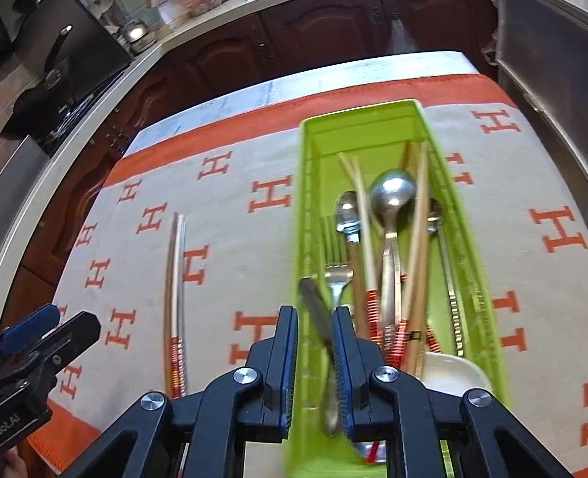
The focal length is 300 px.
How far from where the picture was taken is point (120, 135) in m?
0.673

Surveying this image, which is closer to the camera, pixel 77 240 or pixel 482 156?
pixel 482 156

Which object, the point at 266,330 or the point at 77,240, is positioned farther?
the point at 77,240

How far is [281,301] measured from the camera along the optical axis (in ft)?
0.775

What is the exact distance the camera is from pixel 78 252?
405mm

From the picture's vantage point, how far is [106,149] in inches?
24.62

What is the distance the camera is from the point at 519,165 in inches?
8.81

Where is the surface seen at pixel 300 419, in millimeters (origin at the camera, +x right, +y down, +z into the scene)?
(2, 101, 148)

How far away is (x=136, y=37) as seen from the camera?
0.844 meters

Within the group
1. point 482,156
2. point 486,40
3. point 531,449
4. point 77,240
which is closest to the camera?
point 531,449

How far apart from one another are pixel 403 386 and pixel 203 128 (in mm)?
477

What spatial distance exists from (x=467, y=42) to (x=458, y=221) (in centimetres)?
92.3

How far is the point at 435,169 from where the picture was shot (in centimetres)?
22.2

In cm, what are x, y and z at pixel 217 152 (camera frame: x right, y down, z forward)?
(-10.6, -11.9, 39.5)

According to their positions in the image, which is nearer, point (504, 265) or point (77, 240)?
point (504, 265)

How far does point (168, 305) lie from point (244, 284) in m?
0.086

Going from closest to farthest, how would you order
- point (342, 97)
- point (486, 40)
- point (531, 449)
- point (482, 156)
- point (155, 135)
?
point (531, 449) → point (482, 156) → point (342, 97) → point (155, 135) → point (486, 40)

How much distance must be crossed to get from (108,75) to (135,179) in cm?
69.5

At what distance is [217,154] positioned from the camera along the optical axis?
39.0 centimetres

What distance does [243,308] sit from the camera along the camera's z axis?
0.244 metres

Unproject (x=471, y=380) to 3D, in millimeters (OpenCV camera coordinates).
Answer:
(98, 80, 135)

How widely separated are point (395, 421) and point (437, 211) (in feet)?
0.613

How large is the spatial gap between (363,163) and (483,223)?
0.129 m
